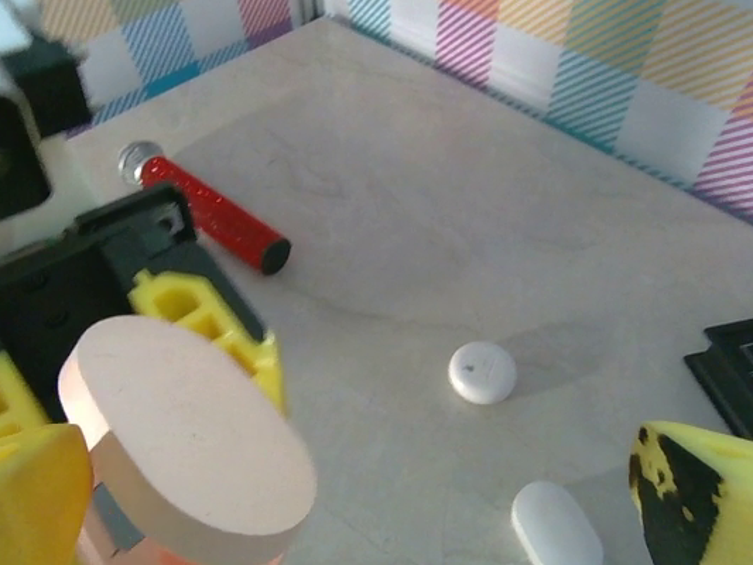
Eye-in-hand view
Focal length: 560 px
### lateral offset of the lid at (190, 447) from the gripper fingers in meters?
Left by 0.030 m.

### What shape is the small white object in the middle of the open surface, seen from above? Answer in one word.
Round

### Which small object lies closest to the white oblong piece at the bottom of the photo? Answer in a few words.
The small round white disc

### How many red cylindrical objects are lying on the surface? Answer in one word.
One

